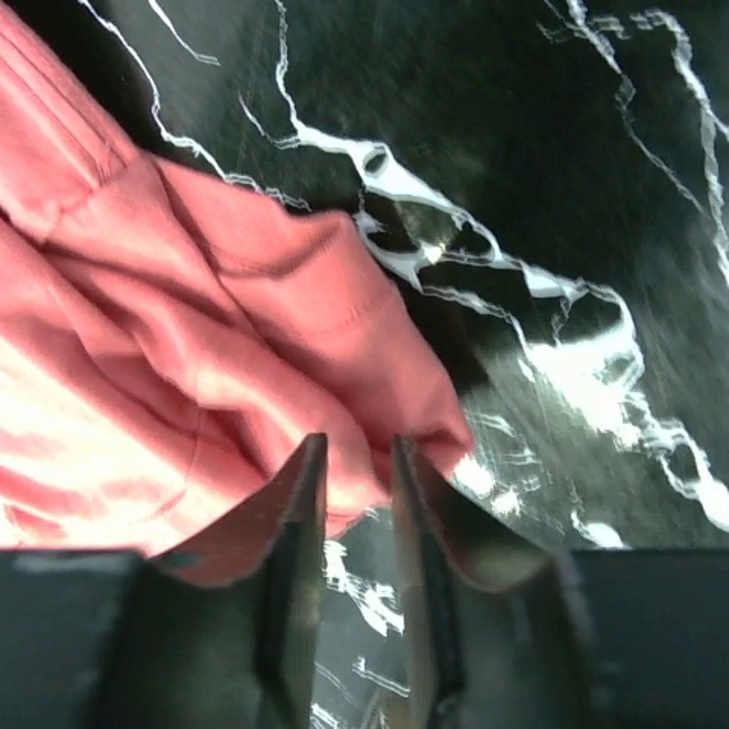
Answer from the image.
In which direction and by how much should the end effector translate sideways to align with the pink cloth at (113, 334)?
Left 6.8 cm
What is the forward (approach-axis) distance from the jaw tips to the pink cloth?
Roughly 3.2 cm
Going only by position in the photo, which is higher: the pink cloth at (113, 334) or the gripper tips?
The pink cloth at (113, 334)
